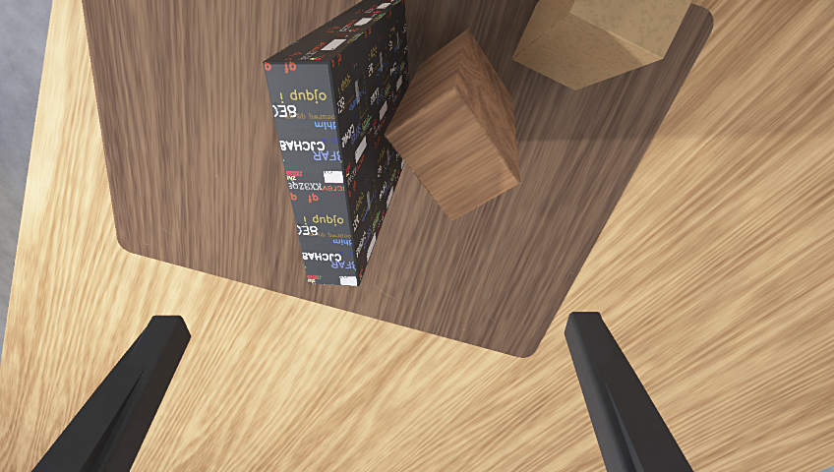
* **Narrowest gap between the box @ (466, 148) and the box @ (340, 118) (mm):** 9
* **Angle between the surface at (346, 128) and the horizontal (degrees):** 90
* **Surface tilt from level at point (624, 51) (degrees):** 64
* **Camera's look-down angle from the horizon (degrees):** 56
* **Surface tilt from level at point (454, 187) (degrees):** 0
